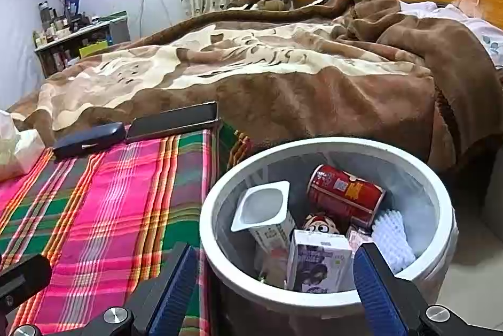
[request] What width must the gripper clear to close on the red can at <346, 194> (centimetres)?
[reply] 5 cm
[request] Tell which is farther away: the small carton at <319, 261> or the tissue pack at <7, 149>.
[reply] the tissue pack
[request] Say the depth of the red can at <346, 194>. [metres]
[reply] 0.36 m
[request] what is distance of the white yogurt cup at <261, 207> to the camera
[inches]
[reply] 14 in
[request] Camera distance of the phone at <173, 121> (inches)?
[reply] 20 in
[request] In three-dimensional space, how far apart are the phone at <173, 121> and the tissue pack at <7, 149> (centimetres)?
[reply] 32 cm
